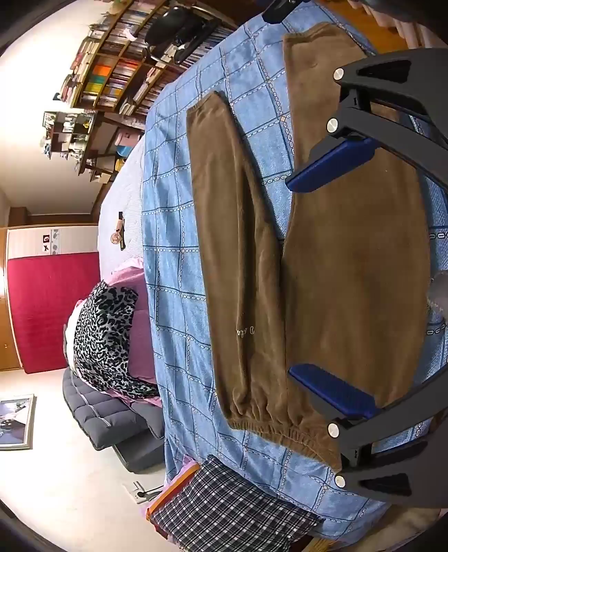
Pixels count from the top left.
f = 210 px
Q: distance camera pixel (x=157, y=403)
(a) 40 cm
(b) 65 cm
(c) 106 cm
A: c
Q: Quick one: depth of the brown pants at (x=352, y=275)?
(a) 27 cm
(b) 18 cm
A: a
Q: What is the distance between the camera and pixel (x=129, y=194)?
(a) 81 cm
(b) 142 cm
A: b
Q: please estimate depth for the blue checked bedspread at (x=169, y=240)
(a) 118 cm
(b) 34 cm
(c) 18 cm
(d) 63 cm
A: d
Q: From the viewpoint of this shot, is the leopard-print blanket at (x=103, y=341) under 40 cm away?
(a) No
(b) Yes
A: a
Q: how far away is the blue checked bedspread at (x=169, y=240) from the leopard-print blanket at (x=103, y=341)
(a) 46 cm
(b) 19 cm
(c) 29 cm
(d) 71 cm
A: d
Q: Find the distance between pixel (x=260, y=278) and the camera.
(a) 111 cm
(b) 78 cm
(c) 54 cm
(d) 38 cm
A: d
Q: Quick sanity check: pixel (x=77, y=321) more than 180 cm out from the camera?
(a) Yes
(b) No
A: b
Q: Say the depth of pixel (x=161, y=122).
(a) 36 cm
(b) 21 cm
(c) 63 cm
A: c
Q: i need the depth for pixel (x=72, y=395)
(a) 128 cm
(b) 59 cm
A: a
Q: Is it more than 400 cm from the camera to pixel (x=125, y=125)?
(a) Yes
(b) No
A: b
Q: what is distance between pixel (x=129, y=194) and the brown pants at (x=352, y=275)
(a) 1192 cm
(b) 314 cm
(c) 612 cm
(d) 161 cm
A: d
